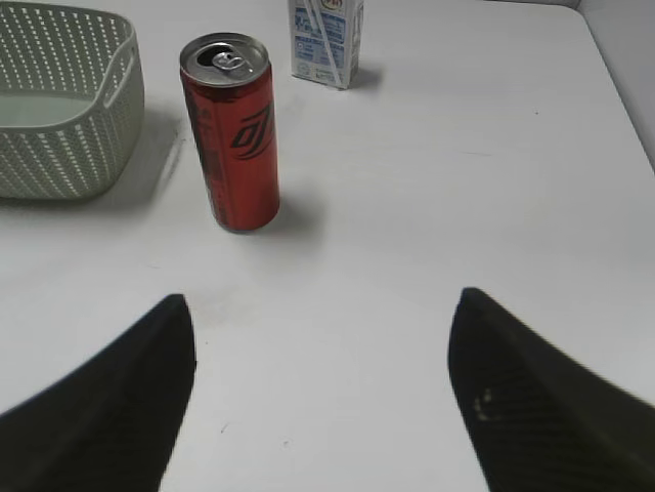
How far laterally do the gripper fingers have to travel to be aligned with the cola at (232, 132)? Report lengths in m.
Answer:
left 0.052
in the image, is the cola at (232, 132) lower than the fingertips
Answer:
no
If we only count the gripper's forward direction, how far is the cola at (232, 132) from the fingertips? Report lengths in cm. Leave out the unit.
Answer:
20.3
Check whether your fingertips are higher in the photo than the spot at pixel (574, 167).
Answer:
no
